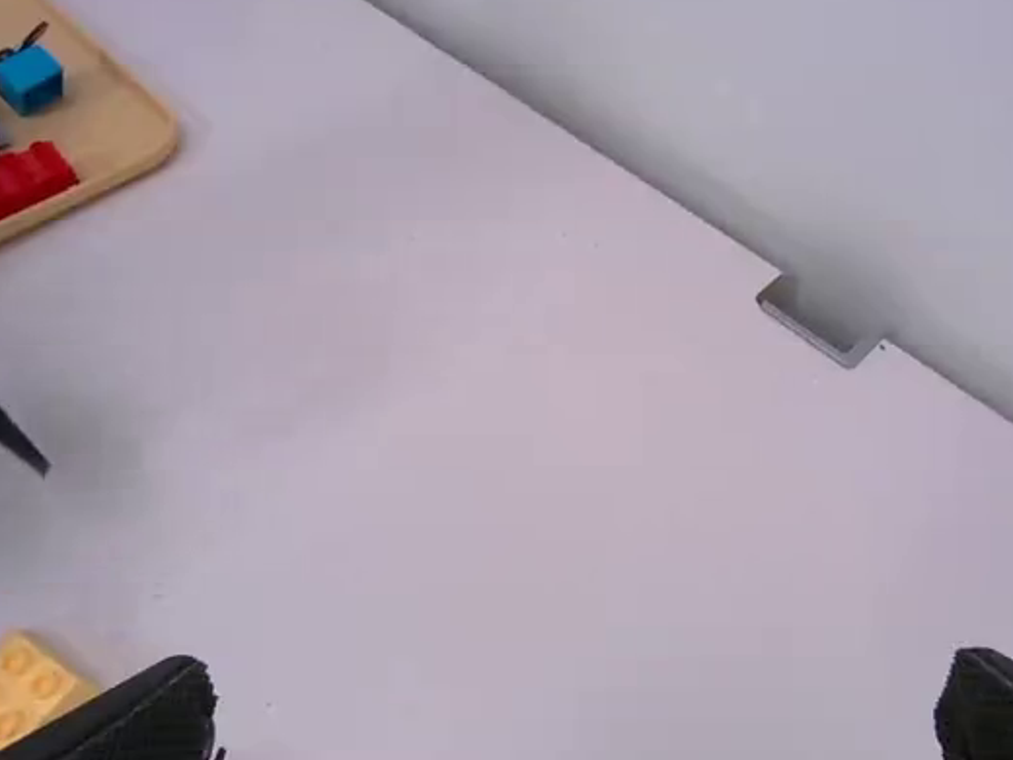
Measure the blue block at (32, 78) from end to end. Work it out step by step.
Real size ≈ 3.9 cm
Endpoints: (0, 96), (57, 65)
Size in pixels = √((57 − 0)² + (96 − 65)²) = 65 px
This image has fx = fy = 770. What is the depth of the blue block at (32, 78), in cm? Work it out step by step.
Distance from the camera = focal length × real size / size in pixels = 770 × 3.9 / 65 = 46.2 cm
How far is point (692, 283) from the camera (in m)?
0.42
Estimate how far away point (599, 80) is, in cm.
48.3
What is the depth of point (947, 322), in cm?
39.9
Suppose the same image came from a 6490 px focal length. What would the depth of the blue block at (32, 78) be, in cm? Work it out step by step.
Distance from the camera = focal length × real size / size in pixels = 6490 × 3.9 / 65 = 389.4 cm
